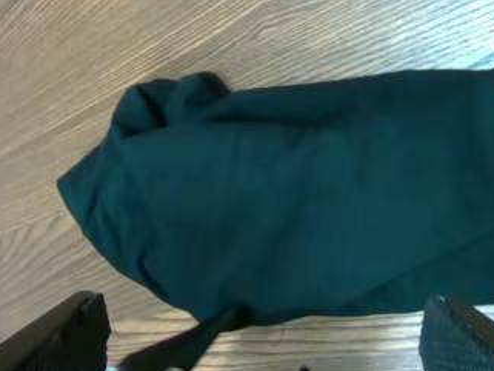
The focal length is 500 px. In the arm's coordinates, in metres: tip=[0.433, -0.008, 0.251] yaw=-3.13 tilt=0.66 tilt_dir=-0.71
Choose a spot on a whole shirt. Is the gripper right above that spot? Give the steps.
Whole shirt: pixel (391, 200)
Where the gripper would land: (462, 192)
Offset right in the image ≈ -0.042 m
Offset up in the image ≈ -0.008 m
Image right, in the arm's axes = (cos(yaw), sin(yaw)) = (cos(-3.13), sin(-3.13)) = (-1.000, -0.012)
Image up, in the arm's axes = (-sin(yaw), cos(yaw)) = (0.012, -1.000)
Move = offset right · image right + offset up · image up = -0.042 · (-1.000, -0.012) + (-0.008) · (0.012, -1.000) = (0.042, 0.009) m
New position = tip + move = (0.433, -0.008) + (0.042, 0.009) = (0.475, 0.001) m
Length of the move = √(0.042² + 0.009²) = 0.043 m
Lined up (within 0.02 m)? 0.043 ≥ 0.02, so no
